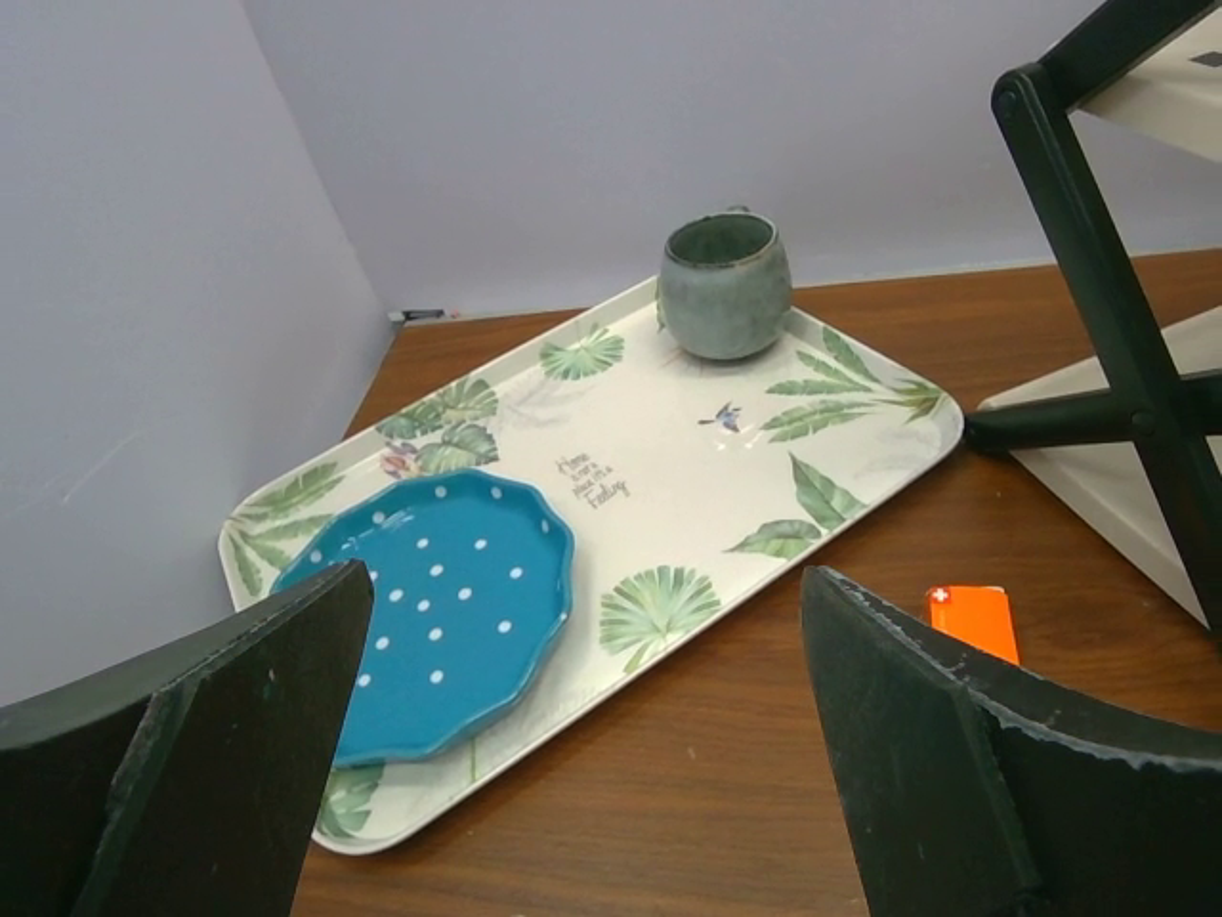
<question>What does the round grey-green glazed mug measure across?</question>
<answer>3.7 inches</answer>
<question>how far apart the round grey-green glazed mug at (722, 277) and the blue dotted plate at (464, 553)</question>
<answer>9.8 inches</answer>
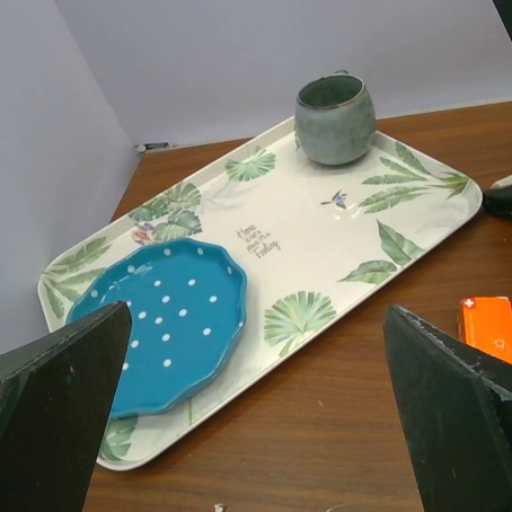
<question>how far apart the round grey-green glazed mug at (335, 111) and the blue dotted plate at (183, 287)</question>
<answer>9.9 inches</answer>
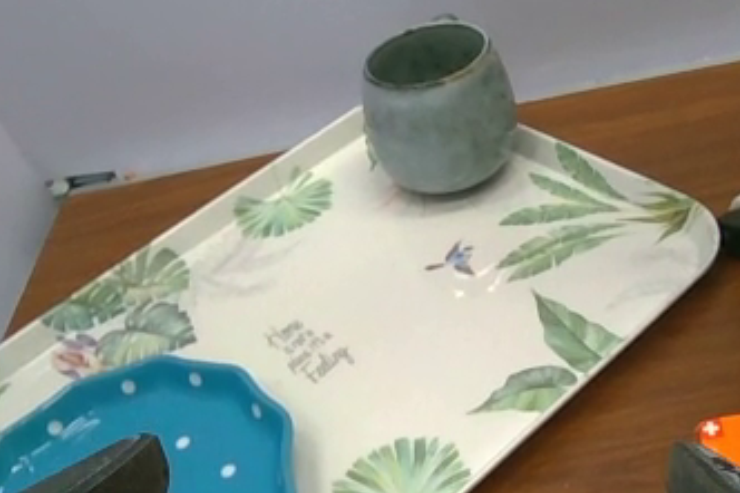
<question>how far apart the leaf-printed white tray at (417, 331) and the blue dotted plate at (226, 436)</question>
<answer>4.6 inches</answer>
